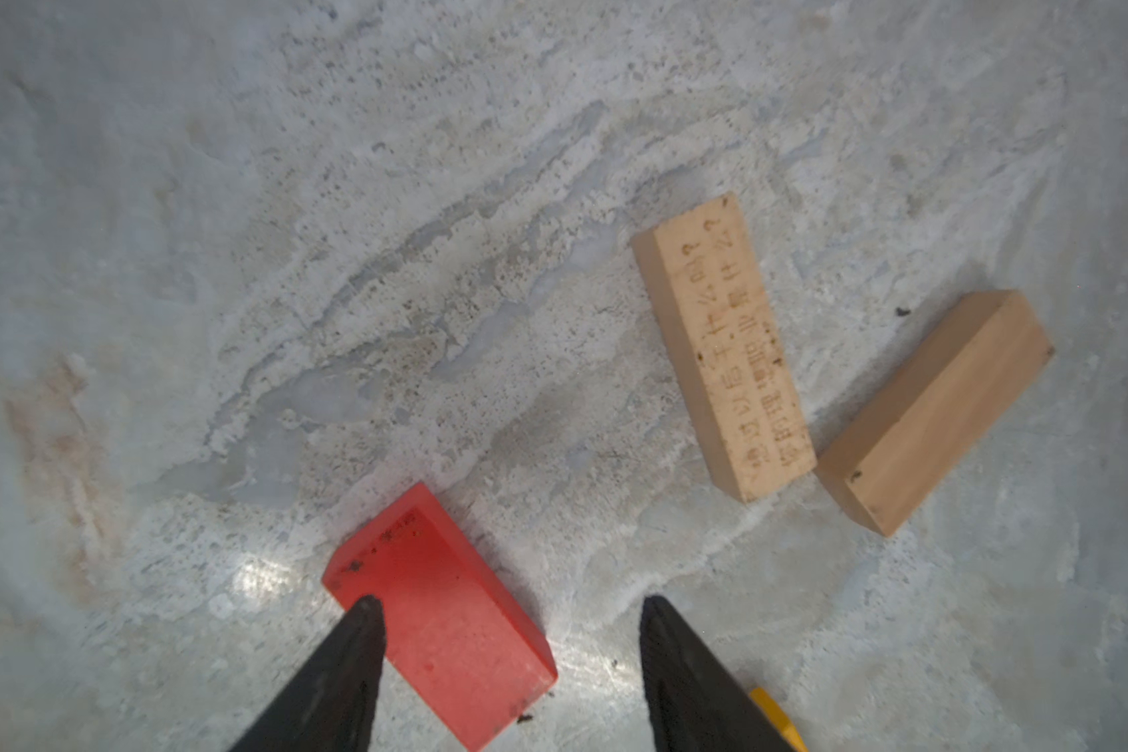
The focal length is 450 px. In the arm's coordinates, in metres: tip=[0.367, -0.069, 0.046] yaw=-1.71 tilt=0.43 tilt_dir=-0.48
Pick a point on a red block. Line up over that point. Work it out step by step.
Red block: pixel (468, 650)
Where the gripper would land: (498, 545)
Gap right in the picture ~ -0.009 m
Gap up in the picture ~ -0.019 m
Picture right, in the arm's axes = (cos(yaw), sin(yaw)) = (cos(-1.71), sin(-1.71)) = (-0.139, -0.990)
Picture up, in the arm's axes = (-sin(yaw), cos(yaw)) = (0.990, -0.139)
Move = gap right * picture right + gap up * picture up = -0.009 * (-0.139, -0.990) + (-0.019) * (0.990, -0.139) = (-0.018, 0.012) m
Goal = tip + move = (0.367, -0.069) + (-0.018, 0.012) = (0.349, -0.057) m
Distance to move = sqrt((-0.018)**2 + 0.012**2) = 0.022 m
Lined up before moving (within 0.02 m)? 0.022 >= 0.02, so no
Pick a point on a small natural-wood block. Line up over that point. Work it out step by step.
Small natural-wood block: pixel (698, 262)
Where the gripper would land: (498, 545)
Gap right in the picture ~ 0.049 m
Gap up in the picture ~ 0.071 m
Picture right, in the arm's axes = (cos(yaw), sin(yaw)) = (cos(-1.71), sin(-1.71)) = (-0.139, -0.990)
Picture up, in the arm's axes = (-sin(yaw), cos(yaw)) = (0.990, -0.139)
Move = gap right * picture right + gap up * picture up = 0.049 * (-0.139, -0.990) + 0.071 * (0.990, -0.139) = (0.063, -0.058) m
Goal = tip + move = (0.367, -0.069) + (0.063, -0.058) = (0.430, -0.127) m
Distance to move = sqrt(0.063**2 + (-0.058)**2) = 0.086 m
Lined up before moving (within 0.02 m)? 0.086 >= 0.02, so no
